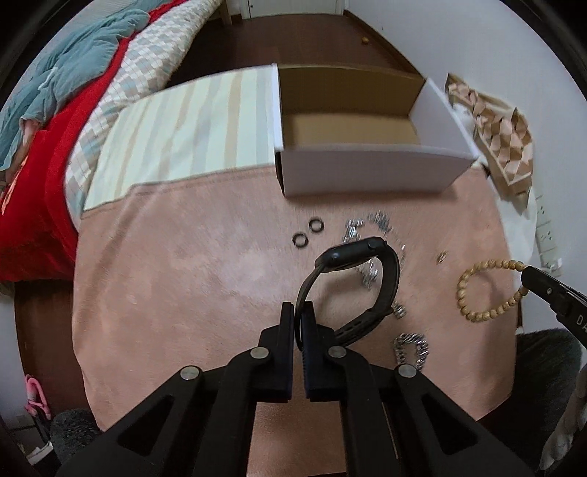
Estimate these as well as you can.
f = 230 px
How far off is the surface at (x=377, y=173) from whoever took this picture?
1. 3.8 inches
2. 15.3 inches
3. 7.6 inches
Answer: 3
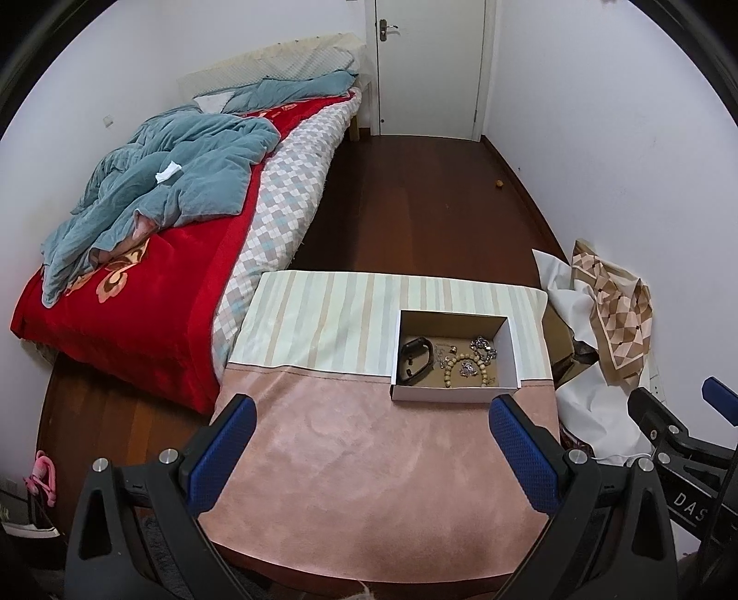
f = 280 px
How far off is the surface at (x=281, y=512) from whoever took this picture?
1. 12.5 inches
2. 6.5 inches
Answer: 1
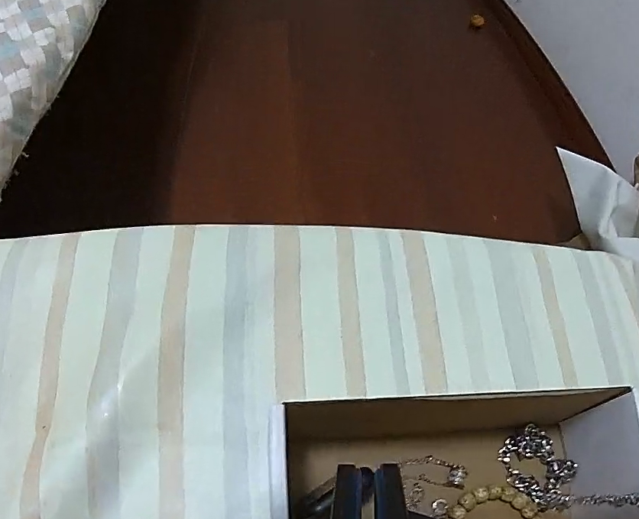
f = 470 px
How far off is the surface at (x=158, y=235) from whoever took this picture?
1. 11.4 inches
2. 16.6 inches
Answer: 1
